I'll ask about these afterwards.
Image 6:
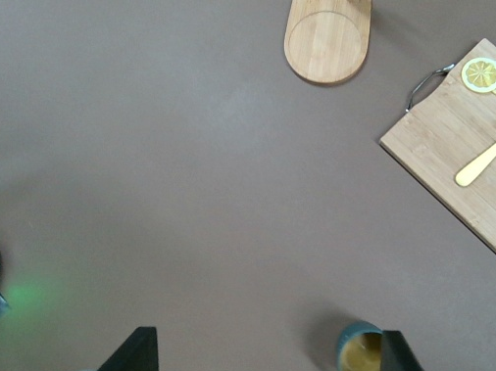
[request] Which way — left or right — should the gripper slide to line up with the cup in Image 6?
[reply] right
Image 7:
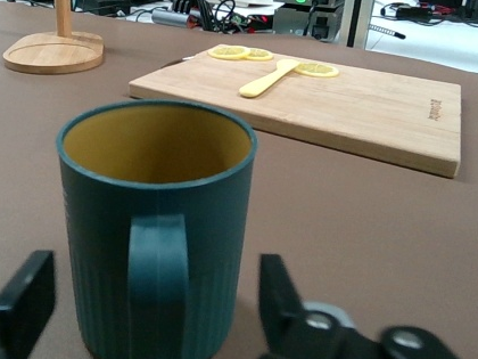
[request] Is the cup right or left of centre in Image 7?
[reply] left
